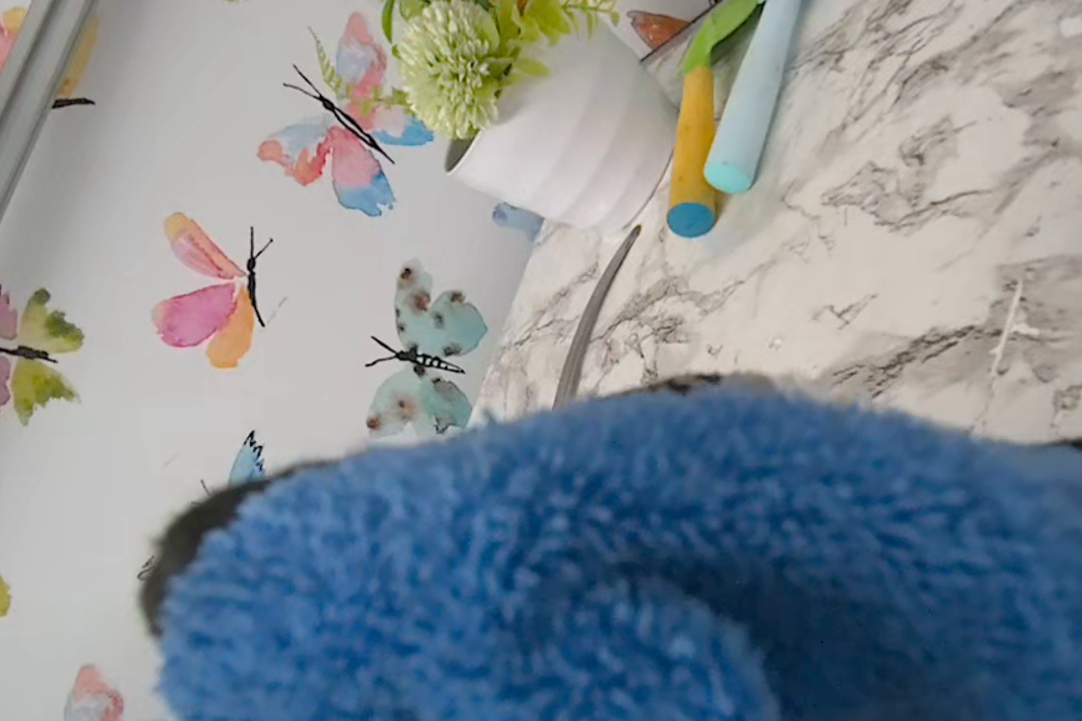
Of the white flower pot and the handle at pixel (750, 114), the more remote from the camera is the white flower pot.
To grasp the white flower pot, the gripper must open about 11 cm.
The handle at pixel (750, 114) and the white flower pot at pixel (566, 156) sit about 12 cm from each other.
